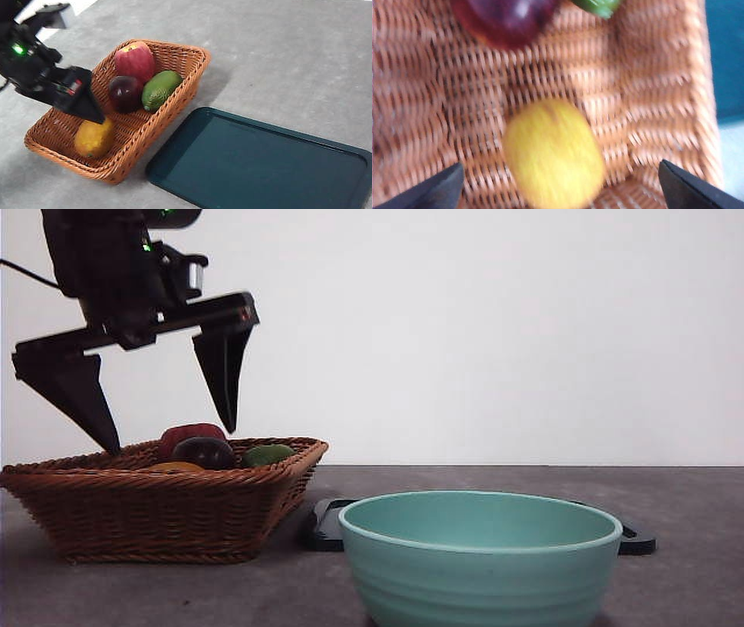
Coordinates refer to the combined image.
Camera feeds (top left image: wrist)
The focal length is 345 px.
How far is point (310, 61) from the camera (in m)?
0.573
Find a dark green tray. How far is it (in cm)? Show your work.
Position in the image: (259, 175)
Endpoints: (157, 151), (364, 208)
Size in the image = √((364 - 157)² + (208 - 151)²) = 215 px
Actual size ≈ 27.1 cm
Depth = focal length × actual size / size in the image = 345 × 27.1 / 215 = 43.5 cm
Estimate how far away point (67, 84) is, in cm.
44.0
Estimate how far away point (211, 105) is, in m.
0.566
